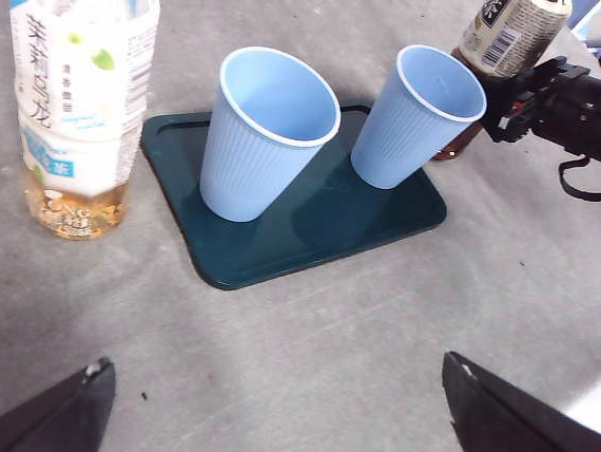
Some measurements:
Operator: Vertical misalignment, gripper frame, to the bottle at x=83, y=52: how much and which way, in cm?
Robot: up 8.0 cm
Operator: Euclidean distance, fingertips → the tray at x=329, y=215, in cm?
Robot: 30.6 cm
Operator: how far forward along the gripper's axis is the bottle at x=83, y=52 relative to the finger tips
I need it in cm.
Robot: 11.5 cm
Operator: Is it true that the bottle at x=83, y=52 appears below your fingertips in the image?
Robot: no
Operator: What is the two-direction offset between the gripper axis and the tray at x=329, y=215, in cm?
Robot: right 4.2 cm and down 4.5 cm
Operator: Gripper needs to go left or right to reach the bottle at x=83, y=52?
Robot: left
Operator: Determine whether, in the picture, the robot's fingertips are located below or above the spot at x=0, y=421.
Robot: above
